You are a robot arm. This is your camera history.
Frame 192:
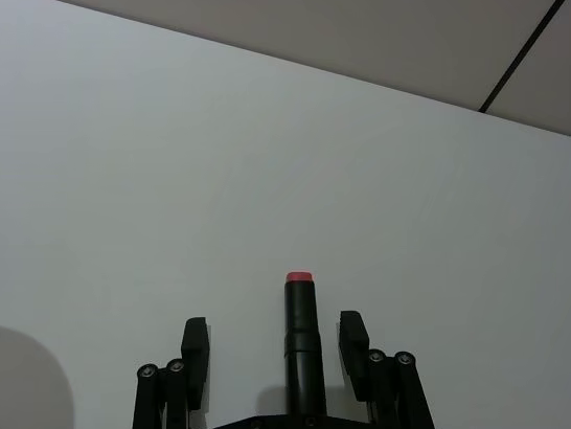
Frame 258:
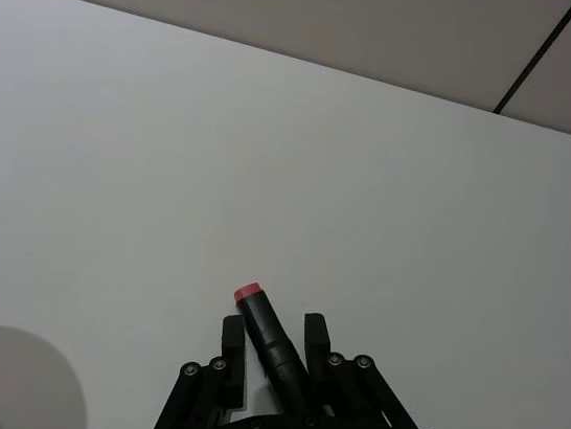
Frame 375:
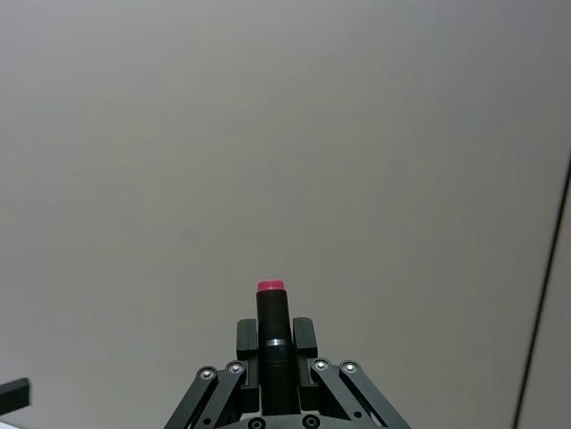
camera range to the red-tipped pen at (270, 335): 14.5 cm.
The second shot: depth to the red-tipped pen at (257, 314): 16.8 cm.
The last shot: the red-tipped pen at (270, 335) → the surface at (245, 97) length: 27.4 cm.
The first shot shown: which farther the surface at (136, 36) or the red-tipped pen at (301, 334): The surface at (136, 36).
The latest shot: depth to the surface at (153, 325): 42.4 cm.
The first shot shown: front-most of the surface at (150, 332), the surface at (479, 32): The surface at (150, 332).
